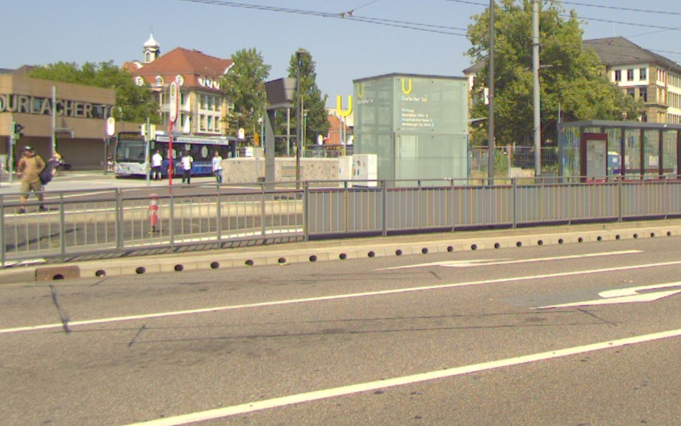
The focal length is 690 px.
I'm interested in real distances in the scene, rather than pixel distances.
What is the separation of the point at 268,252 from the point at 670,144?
3215cm

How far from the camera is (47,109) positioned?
6049cm

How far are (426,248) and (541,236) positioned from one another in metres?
2.69

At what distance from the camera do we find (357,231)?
38.7 ft

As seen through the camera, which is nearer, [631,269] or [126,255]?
[631,269]

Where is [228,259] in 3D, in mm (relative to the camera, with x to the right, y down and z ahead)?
(-1592, 618, 10198)

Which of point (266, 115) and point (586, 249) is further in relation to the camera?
point (266, 115)

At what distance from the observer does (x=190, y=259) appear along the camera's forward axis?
9936mm

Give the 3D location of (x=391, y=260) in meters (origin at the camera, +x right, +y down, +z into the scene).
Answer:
(0.76, 0.65, 9.96)

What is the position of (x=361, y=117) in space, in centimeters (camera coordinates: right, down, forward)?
(82, -343, 2569)

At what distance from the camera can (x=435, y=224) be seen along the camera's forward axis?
504 inches

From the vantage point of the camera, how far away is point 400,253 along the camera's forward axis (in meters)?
10.8

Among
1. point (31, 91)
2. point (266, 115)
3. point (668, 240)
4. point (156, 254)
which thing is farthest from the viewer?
point (31, 91)

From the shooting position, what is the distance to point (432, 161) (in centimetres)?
2513

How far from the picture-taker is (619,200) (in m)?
14.3

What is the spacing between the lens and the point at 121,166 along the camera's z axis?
147 ft

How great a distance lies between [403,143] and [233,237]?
14323 millimetres

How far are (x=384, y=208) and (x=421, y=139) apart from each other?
1334 cm

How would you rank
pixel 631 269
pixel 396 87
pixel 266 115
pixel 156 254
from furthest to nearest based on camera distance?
pixel 396 87
pixel 266 115
pixel 156 254
pixel 631 269

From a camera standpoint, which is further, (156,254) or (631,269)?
(156,254)

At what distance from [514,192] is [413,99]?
11.9m

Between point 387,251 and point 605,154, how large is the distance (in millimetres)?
19972

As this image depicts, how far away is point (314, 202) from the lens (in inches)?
447
